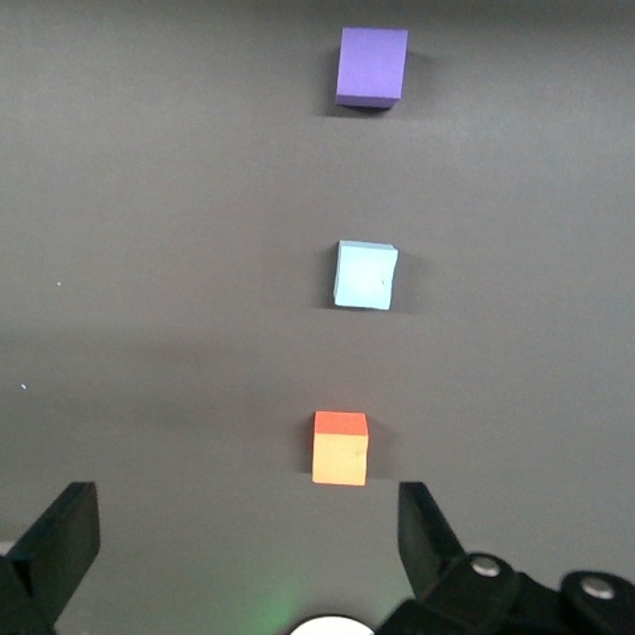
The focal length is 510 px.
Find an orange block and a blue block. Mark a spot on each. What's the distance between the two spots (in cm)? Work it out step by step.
Orange block: at (341, 449), depth ≈ 57.6 cm
Blue block: at (364, 277), depth ≈ 54.5 cm
Gap in the image plane ≈ 19.2 cm
Depth gap = 57.6 - 54.5 = 3.1 cm
Total distance = √(gap in the image plane² + depth gap²) = √(19.2² + 3.1²) = 19.4 cm
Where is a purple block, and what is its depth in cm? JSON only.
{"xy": [373, 68], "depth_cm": 48.2}
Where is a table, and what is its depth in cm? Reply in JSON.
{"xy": [45, 265], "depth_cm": 62.3}
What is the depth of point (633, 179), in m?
0.536
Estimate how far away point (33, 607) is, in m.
0.088
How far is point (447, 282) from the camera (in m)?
0.580
